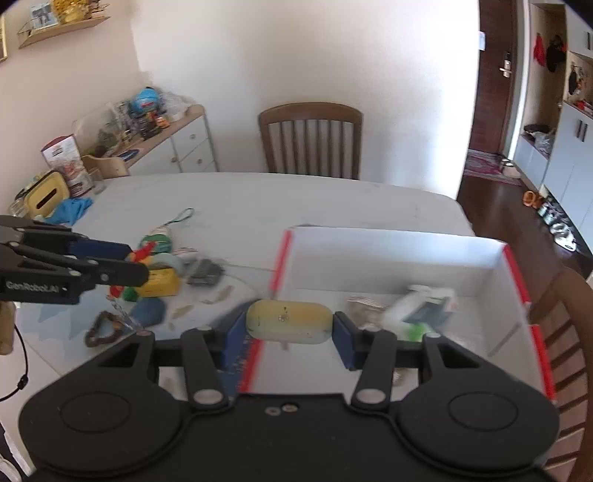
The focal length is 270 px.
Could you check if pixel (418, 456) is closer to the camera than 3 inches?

yes

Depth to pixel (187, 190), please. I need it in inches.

Approximately 25.7 inches.

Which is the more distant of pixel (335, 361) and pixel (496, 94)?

Pixel (496, 94) is more distant.

